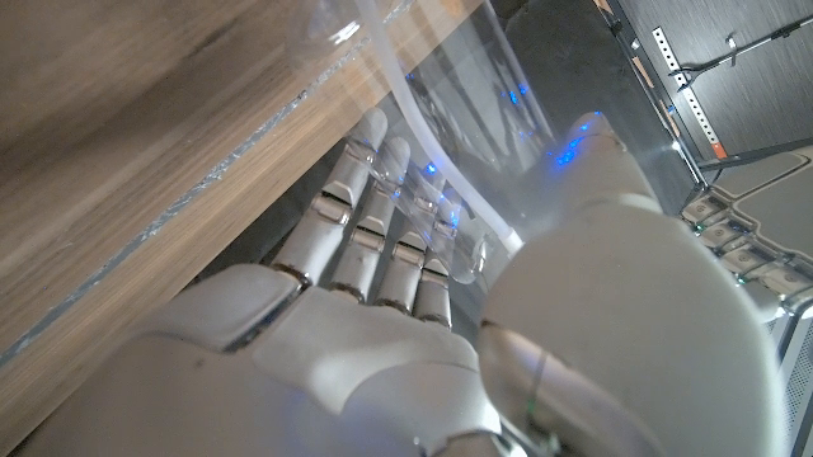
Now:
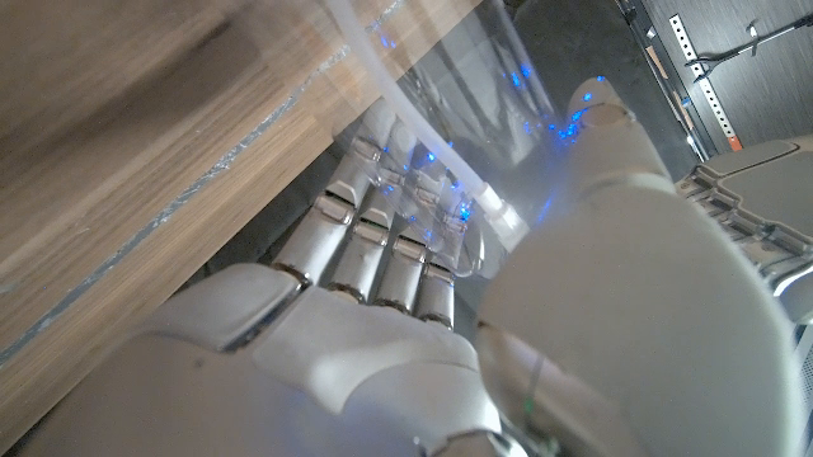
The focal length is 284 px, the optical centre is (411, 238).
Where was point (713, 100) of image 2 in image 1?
[696, 108]
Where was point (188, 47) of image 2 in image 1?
[179, 55]
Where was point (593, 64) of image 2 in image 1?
[583, 73]
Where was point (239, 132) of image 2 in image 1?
[232, 142]
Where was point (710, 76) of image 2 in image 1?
[693, 86]
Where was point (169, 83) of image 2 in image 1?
[159, 91]
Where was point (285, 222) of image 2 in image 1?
[278, 233]
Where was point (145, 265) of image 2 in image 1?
[132, 280]
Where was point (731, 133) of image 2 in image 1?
[714, 140]
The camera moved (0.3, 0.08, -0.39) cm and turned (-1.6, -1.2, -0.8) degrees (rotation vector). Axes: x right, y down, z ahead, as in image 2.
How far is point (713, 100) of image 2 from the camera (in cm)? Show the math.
Same point in image 1: (696, 108)
Lens distortion: small, but non-square pixels can throw off triangulation
Estimated depth ≈ 175.8 cm
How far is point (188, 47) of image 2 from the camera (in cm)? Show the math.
Same point in image 1: (179, 55)
Lens distortion: small, but non-square pixels can throw off triangulation
Estimated depth ≈ 12.8 cm
